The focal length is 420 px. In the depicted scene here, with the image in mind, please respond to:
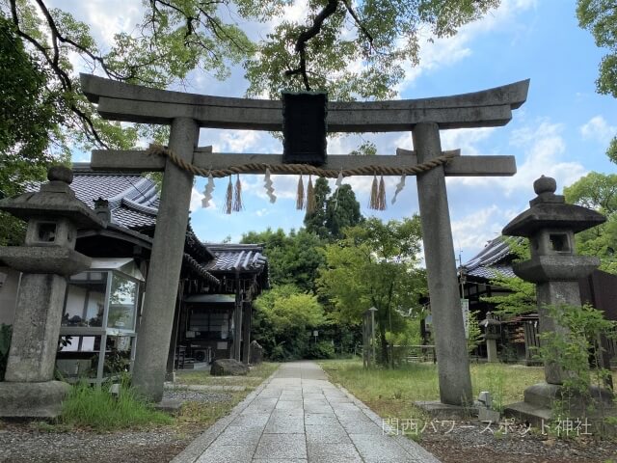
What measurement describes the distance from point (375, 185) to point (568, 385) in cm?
339

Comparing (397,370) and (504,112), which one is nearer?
(504,112)

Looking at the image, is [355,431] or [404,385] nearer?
[355,431]

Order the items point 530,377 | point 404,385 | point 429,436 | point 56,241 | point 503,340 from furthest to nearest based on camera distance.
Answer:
1. point 503,340
2. point 530,377
3. point 404,385
4. point 56,241
5. point 429,436

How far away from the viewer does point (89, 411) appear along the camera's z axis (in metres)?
4.68

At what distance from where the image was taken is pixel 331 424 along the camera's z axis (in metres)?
4.93

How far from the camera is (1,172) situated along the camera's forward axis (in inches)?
244

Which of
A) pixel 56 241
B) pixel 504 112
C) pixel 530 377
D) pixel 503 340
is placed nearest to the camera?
pixel 56 241

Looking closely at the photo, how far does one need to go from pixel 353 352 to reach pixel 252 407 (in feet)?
89.0

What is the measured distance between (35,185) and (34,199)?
606 centimetres

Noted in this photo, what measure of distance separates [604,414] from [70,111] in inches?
387

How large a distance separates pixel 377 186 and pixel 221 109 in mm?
2560

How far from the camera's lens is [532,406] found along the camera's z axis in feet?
16.4

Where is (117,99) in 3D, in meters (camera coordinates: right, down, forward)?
(-2.72, -1.87, 5.99)

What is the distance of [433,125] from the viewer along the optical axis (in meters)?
6.17

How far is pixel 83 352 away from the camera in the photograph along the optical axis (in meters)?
6.72

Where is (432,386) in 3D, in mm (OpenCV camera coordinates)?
(2529, 3159, 8609)

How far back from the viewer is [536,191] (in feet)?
17.9

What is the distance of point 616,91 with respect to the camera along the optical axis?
985 centimetres

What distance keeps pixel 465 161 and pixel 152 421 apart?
5.31 m

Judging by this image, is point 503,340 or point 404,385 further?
point 503,340

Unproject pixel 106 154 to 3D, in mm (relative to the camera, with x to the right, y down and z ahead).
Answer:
(-2853, -1083, 5957)

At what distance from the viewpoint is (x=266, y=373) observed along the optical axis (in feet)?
47.4
